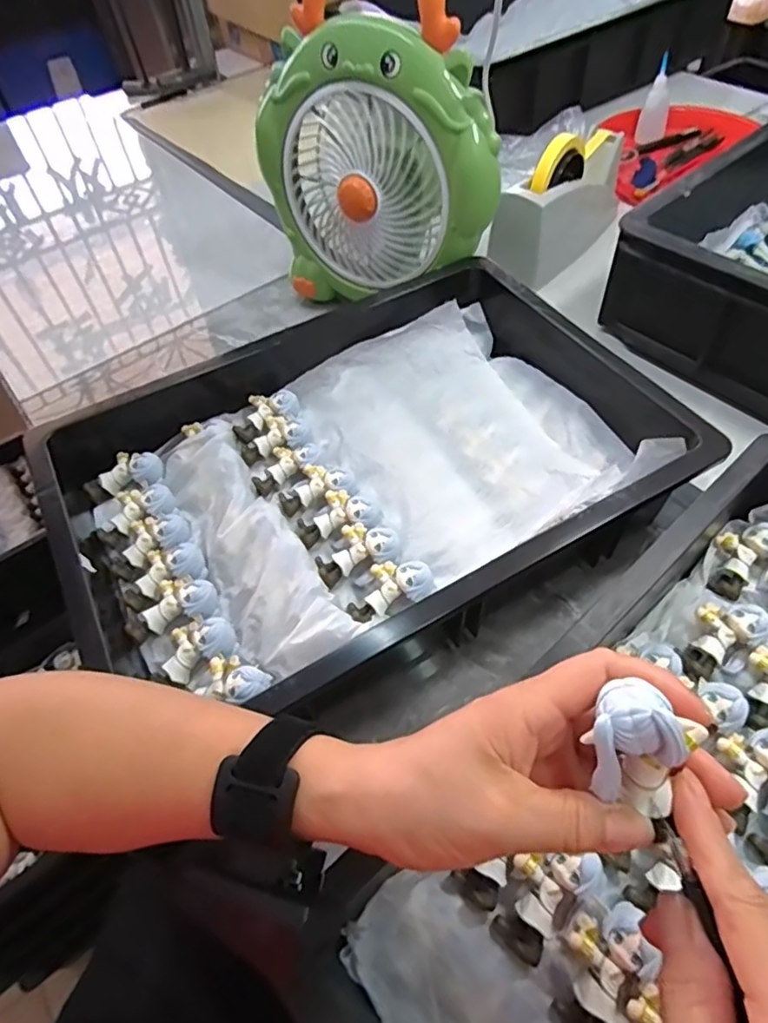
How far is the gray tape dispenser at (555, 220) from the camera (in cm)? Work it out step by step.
Opposite edges: (620, 134), (499, 267)
Physical size ≈ 21.7 cm
Size in the image = √((620 − 499)² + (267 − 134)²) = 180 px
Focal length ≈ 580 px
Depth = focal length × physical size / size in the image = 580 × 21.7 / 180 = 69.9 cm
